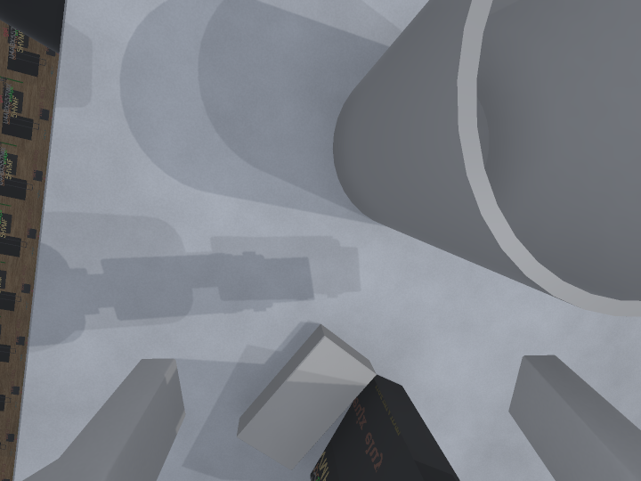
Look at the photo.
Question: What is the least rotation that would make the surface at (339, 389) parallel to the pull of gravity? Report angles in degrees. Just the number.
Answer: 90

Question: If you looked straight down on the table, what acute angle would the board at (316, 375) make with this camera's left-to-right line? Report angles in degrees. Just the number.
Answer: 49

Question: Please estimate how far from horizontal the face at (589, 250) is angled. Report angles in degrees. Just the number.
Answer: 90

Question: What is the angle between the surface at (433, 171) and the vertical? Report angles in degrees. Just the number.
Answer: 0

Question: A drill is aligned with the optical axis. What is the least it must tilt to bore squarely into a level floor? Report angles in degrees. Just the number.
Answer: 13

